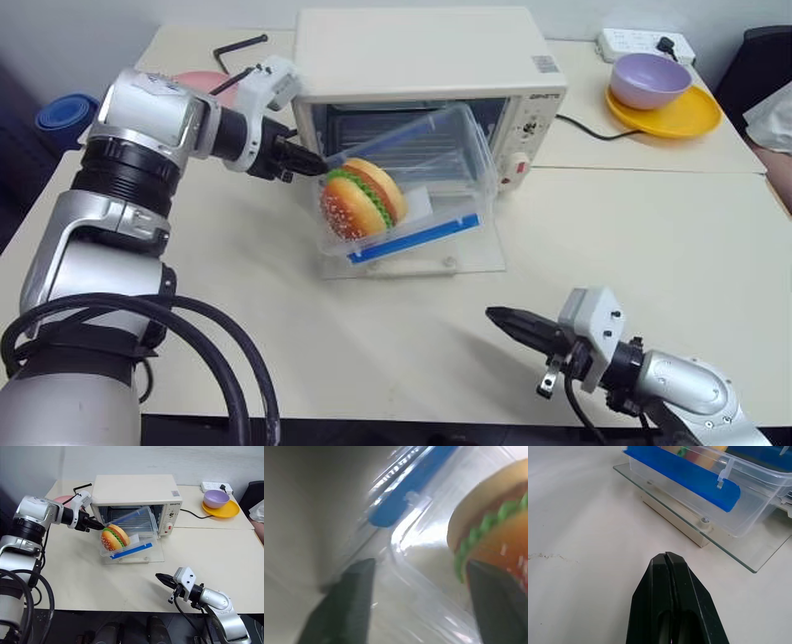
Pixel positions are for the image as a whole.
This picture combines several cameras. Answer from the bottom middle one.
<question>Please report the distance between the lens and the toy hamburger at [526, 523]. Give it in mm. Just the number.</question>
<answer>95</answer>
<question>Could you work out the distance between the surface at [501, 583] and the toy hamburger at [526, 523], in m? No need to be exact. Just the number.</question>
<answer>0.04</answer>
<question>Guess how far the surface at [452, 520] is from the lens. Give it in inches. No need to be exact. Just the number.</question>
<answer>5</answer>
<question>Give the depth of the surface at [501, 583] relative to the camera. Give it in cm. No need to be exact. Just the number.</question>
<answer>7</answer>
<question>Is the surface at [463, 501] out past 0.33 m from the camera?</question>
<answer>No</answer>
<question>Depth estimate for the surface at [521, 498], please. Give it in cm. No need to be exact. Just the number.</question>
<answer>10</answer>
